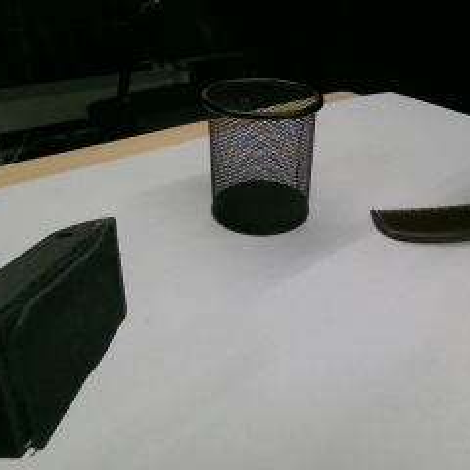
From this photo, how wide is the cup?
It's about 7.6 cm across.
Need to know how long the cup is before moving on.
I'd put the cup at 12.7 cm.
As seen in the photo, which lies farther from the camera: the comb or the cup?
The comb is the more distant one.
